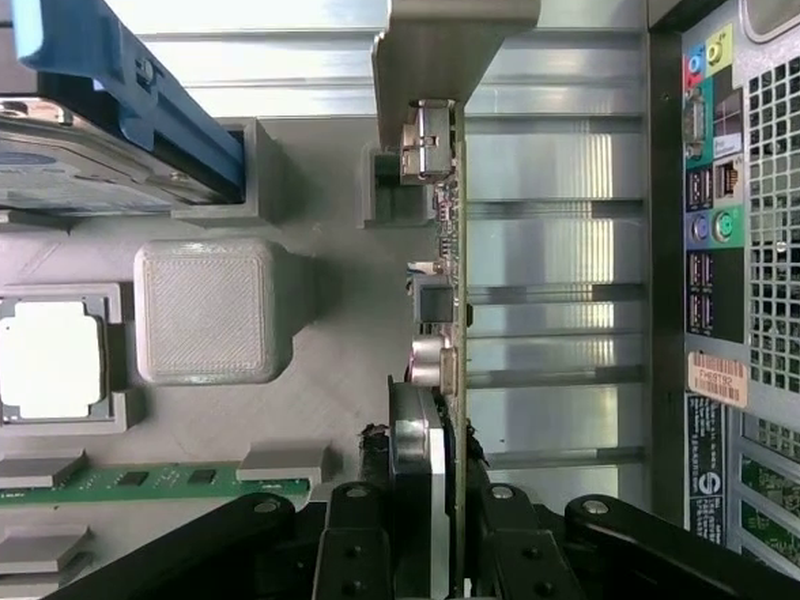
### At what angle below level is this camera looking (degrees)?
85

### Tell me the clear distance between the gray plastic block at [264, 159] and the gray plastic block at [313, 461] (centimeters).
9.7

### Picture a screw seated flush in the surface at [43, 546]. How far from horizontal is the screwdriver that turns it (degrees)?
2

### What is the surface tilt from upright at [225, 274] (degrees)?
87

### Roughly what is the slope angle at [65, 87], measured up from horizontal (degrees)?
73

